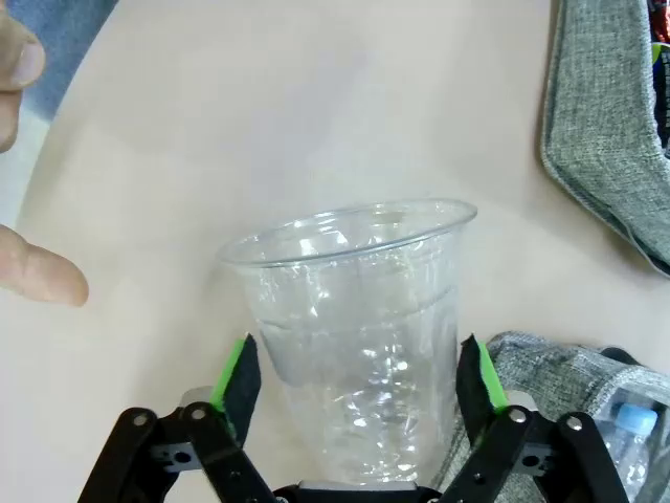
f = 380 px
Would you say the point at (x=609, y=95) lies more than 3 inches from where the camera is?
Yes
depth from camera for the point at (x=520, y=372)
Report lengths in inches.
Estimated at 6.4 inches.
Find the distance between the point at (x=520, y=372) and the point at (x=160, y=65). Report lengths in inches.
approx 9.1 inches
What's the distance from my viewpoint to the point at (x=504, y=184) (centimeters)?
It's about 19.3 centimeters away.
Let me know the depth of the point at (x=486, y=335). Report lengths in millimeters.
194 millimeters, roughly.
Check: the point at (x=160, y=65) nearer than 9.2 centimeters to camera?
No
